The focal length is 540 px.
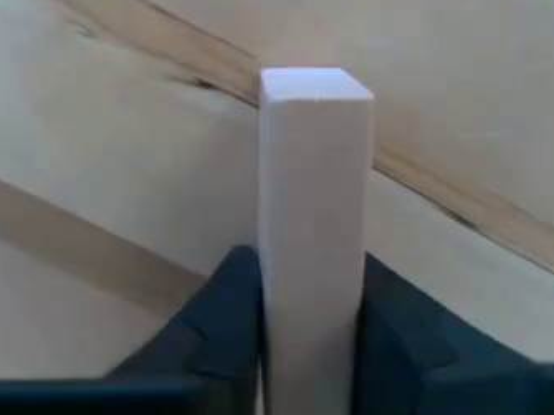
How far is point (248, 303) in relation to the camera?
0.260 feet

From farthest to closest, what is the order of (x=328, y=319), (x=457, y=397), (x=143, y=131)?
(x=143, y=131)
(x=328, y=319)
(x=457, y=397)

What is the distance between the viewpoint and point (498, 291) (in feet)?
0.43

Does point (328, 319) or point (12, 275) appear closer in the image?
point (328, 319)

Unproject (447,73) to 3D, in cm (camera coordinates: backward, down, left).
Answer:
(-10.8, -2.7, -3.4)

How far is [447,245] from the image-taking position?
12.4 centimetres

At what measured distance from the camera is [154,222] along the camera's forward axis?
0.11 m

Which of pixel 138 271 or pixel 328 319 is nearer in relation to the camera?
pixel 328 319

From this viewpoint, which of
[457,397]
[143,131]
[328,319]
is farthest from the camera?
[143,131]

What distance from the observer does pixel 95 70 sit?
9.8cm

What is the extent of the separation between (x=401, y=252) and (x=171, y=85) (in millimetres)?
63

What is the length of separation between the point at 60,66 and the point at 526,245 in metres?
0.11

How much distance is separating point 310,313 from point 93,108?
0.06m

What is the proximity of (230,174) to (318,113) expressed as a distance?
42mm

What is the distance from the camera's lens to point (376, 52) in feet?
0.34

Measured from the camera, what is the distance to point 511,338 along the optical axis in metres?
0.14

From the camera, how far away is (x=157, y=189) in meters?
0.11

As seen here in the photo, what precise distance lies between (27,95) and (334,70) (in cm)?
5.9

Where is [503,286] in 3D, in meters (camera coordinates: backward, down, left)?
(-0.131, 0.019, -0.053)

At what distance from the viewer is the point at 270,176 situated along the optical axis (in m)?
0.07

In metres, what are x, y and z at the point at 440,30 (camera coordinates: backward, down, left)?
(-0.104, -0.034, -0.032)

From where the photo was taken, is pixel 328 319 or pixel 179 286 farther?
pixel 179 286
